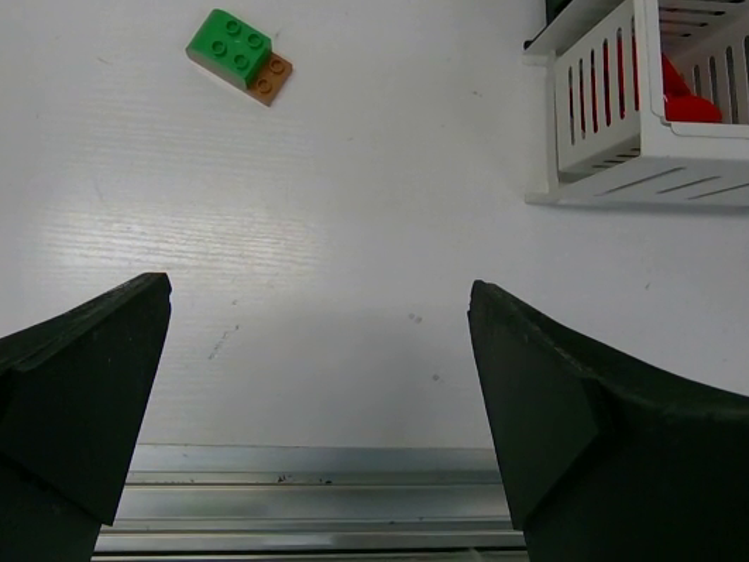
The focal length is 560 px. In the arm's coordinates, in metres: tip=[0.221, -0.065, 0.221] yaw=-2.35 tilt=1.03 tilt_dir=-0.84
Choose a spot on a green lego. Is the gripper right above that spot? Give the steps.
Green lego: pixel (233, 50)
Spot straight below the gripper: (295, 302)
Gap right in the image ~ -0.042 m
Gap up in the image ~ 0.154 m
Image right, in the arm's axes = (cos(yaw), sin(yaw)) = (cos(-2.35), sin(-2.35)) = (-0.703, -0.711)
Image up, in the arm's axes = (-sin(yaw), cos(yaw)) = (0.711, -0.703)
Move = gap right * image right + gap up * image up = -0.042 * (-0.703, -0.711) + 0.154 * (0.711, -0.703) = (0.139, -0.078) m
Target = tip + move = (0.221, -0.065) + (0.139, -0.078) = (0.360, -0.143) m
Distance to move = sqrt(0.139**2 + (-0.078)**2) = 0.159 m
Lined up (within 0.02 m)? 0.159 >= 0.02, so no
